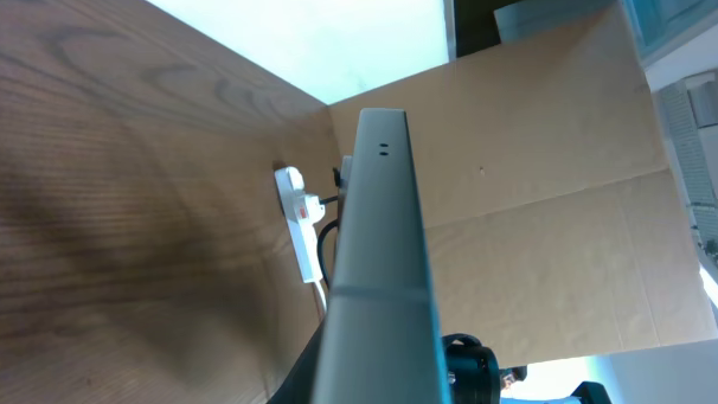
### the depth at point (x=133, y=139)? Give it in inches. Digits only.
15.7

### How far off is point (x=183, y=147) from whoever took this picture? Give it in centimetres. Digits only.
46.8

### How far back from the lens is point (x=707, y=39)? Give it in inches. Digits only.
81.0

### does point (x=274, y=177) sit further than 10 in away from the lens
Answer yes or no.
yes

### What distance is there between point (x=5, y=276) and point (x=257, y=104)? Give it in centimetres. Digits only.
48.4

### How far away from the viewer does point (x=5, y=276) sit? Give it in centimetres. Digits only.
26.3

